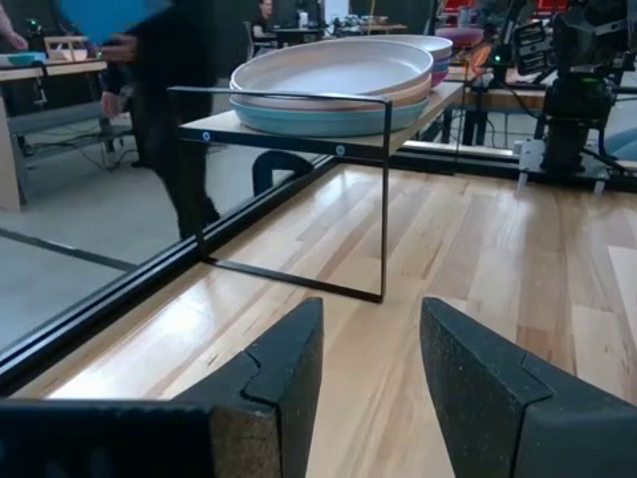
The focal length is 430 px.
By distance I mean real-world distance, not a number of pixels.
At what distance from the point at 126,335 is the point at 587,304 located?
15.87 inches

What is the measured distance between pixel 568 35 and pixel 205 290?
18.56 inches

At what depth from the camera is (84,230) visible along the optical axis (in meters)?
2.660

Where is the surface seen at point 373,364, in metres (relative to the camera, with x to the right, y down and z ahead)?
(0.042, 0.094, 0.321)

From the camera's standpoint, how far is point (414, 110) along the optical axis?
362 mm

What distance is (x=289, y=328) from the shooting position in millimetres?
85

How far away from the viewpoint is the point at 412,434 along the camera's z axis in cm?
26.3

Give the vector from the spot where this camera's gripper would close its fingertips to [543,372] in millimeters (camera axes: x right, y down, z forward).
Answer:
(20, 1, -43)

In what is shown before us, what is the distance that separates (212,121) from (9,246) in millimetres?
2651

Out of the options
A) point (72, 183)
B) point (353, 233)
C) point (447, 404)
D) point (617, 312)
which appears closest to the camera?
point (447, 404)

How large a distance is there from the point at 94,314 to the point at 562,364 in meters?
0.375

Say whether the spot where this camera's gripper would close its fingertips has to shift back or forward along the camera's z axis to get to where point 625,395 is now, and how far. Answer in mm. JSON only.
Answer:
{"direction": "forward", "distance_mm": 173}

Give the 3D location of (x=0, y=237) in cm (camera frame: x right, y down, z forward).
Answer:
(-186.6, -1.1, 259.2)

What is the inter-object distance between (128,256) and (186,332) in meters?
2.163

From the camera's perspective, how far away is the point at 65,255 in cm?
236.9

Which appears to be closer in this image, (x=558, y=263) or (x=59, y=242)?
(x=558, y=263)

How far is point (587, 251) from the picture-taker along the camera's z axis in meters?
0.464

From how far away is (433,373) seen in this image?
3.64 inches

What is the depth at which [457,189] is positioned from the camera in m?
0.651

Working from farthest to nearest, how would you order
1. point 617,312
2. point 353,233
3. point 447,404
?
point 353,233
point 617,312
point 447,404

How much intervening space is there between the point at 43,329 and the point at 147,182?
3.289 meters

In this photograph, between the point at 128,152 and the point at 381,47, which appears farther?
the point at 128,152

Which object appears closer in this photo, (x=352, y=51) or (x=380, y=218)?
(x=352, y=51)

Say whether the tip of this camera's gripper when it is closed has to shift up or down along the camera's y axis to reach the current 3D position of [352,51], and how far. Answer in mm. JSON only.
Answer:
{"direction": "up", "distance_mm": 222}

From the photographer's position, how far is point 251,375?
0.217 ft

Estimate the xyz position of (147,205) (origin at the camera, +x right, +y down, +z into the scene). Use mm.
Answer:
(-1161, -231, 2988)

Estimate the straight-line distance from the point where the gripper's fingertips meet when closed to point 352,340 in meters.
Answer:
0.246
